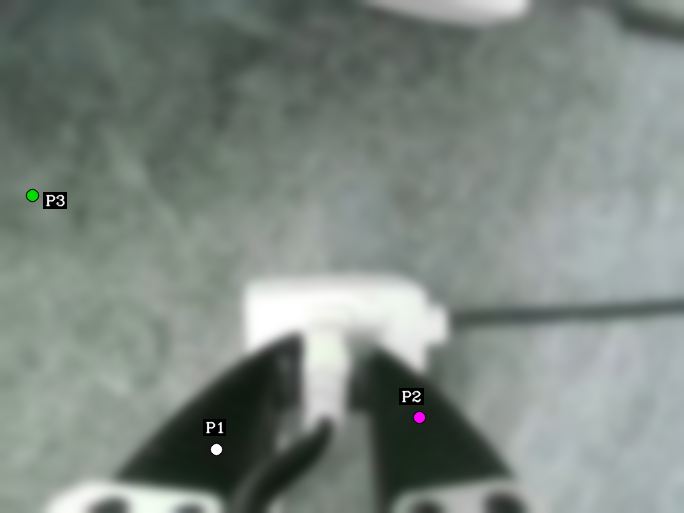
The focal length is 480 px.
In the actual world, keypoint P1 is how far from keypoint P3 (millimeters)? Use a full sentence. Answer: The vector from keypoint P1 to keypoint P3 has a length of 73 mm.
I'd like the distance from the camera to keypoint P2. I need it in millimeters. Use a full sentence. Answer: Measured from the camera, keypoint P2 is 96 mm away.
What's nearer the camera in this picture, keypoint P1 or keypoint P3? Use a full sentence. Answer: When keypoint P1 and keypoint P3 are compared by distance to the camera, the closer is keypoint P1.
